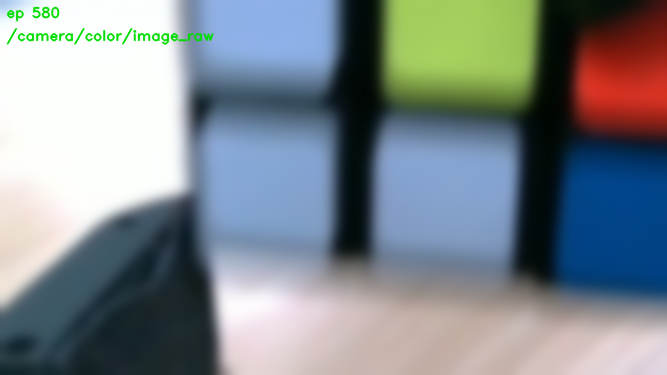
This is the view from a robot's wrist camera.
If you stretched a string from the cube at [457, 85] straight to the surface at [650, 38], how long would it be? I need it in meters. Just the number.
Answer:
0.021
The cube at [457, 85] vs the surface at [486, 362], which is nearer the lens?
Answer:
cube at [457, 85]
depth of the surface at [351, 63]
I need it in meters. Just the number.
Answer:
0.090
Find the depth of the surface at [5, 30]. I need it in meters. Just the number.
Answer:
0.425
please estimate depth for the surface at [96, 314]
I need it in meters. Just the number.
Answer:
0.077
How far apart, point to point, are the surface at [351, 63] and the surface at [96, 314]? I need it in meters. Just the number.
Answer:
0.037
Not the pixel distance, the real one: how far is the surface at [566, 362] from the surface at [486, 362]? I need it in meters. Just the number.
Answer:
0.021
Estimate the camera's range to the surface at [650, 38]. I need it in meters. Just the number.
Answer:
0.079
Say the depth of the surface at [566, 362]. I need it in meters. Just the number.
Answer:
0.195
